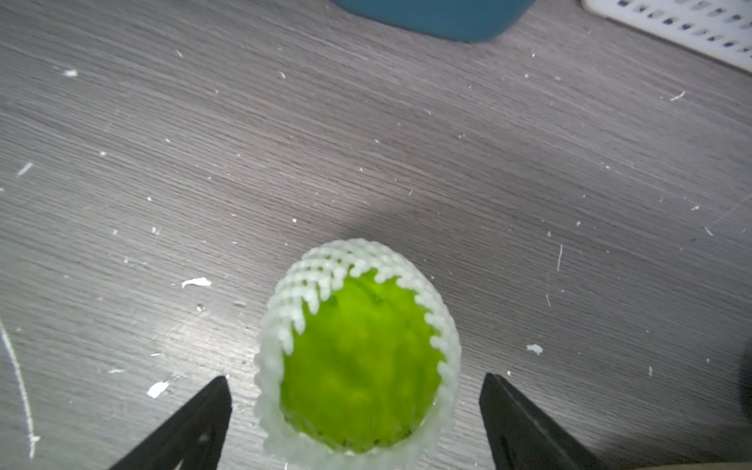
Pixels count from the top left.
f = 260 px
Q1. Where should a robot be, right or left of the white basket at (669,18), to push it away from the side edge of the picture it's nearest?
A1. right

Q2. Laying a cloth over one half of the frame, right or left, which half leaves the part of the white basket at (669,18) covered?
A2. right

